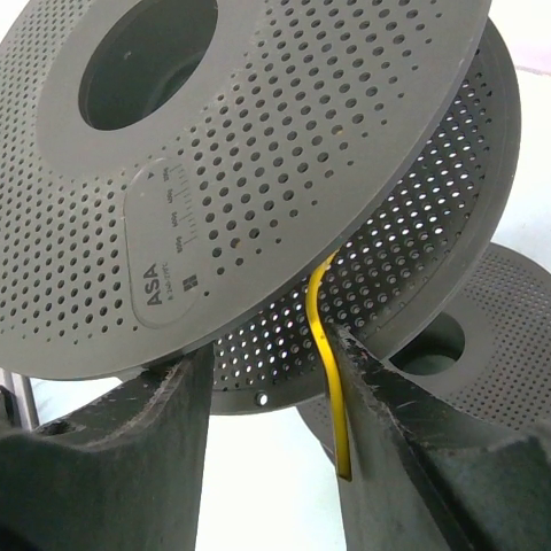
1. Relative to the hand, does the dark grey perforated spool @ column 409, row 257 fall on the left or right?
Right.
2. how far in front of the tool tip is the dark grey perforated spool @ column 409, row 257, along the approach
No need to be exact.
About 1 cm.
